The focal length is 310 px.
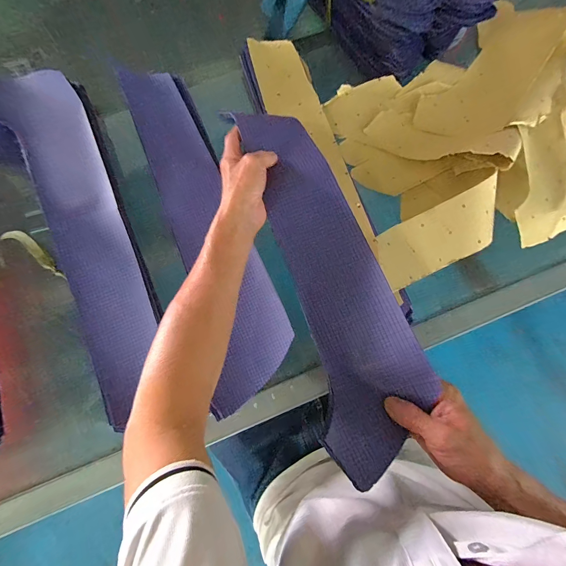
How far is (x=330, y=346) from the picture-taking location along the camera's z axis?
1.178ft

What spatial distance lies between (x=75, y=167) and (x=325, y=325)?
0.424m

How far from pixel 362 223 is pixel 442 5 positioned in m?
0.352

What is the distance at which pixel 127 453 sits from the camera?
24.1 cm

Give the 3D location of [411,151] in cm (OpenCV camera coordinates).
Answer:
(21.4, -21.8, 50.7)

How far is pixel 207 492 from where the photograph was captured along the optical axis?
209 millimetres

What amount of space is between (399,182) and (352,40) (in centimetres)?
27.0

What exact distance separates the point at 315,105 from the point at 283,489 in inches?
24.45

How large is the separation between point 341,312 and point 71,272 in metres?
0.370

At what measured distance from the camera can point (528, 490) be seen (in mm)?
294

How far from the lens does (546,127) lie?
477 millimetres

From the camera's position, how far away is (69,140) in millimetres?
452

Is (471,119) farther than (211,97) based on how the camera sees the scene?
No

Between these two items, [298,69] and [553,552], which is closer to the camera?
[553,552]

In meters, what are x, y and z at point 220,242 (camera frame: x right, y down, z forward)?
(-0.067, -0.043, 0.325)

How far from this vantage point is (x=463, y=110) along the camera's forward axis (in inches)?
19.69

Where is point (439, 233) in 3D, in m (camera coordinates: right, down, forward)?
(0.236, -0.075, 0.459)

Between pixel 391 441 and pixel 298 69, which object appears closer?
pixel 391 441

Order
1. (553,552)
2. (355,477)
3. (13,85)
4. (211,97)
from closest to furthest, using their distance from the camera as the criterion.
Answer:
(553,552)
(355,477)
(13,85)
(211,97)

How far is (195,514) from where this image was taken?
193 mm

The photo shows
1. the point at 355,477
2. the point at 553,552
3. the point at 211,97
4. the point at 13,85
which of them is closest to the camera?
the point at 553,552

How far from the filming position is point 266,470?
1.638 feet
